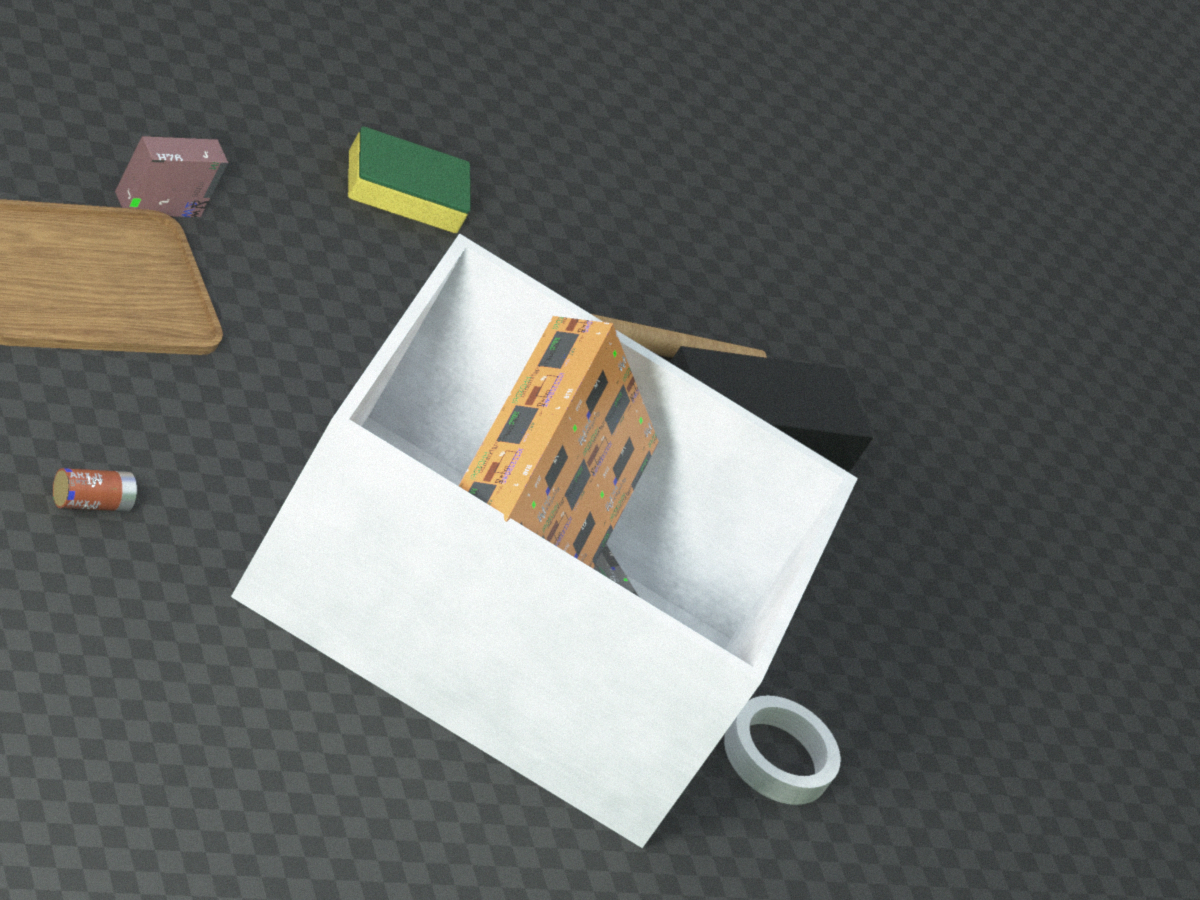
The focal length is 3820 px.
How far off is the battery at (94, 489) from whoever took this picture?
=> 10.3 ft.
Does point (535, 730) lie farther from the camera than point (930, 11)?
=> No.
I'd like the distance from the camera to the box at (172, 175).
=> 11.2 ft.
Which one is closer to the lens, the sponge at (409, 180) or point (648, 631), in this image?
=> Point (648, 631).
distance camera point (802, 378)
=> 11.8 ft.
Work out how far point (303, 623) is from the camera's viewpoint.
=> 10.4 ft.
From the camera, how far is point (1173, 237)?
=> 13.7 ft.
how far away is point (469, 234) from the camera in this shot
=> 11.9 ft.
